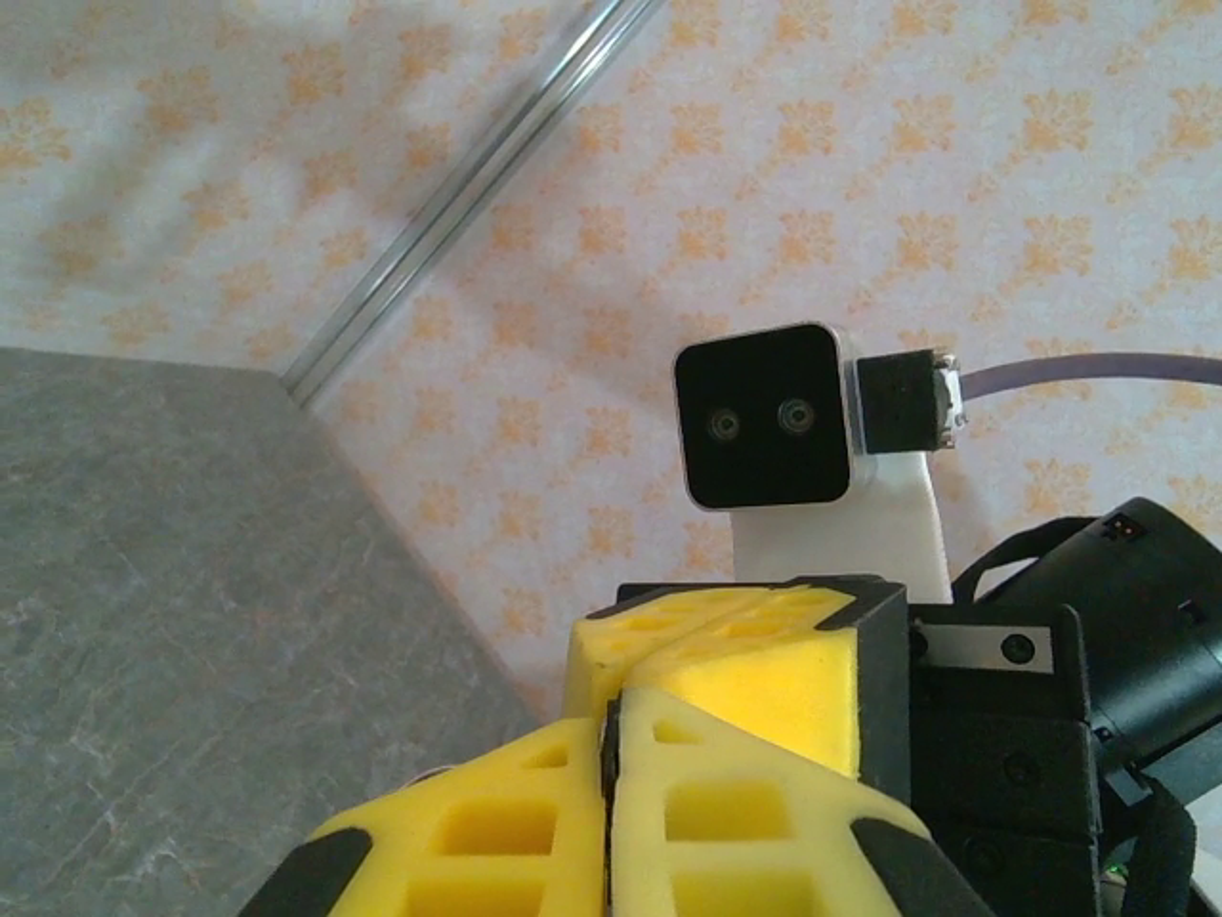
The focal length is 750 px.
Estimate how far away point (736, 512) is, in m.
0.20
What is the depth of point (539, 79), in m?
0.69
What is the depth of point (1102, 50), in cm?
55.9
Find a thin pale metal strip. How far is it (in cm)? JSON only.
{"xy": [569, 71], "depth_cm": 68.4}
